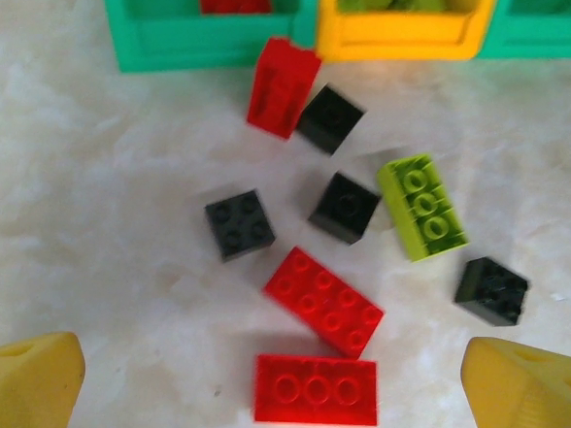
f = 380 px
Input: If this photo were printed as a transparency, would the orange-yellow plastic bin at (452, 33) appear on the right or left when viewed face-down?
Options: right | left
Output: left
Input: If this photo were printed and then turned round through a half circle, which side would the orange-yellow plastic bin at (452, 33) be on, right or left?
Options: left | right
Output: left
